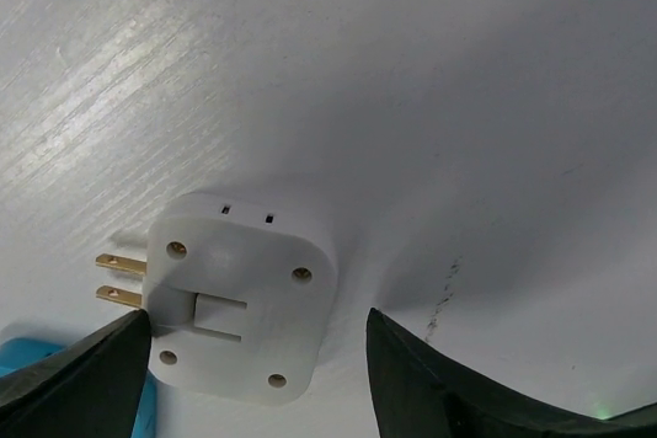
Which direction, left or right as seen by the camera, moves the white plug located at [240, 284] horizontally farther from the blue plug located at [15, 353]?
right

If this image were mirrored top-to-bottom, would the blue plug located at [15, 353] then be to the left or right of the white plug located at [240, 284]?
left

Pulling a blind down over this picture from the top, which disappears first: the blue plug located at [15, 353] or the white plug located at [240, 284]?
the white plug

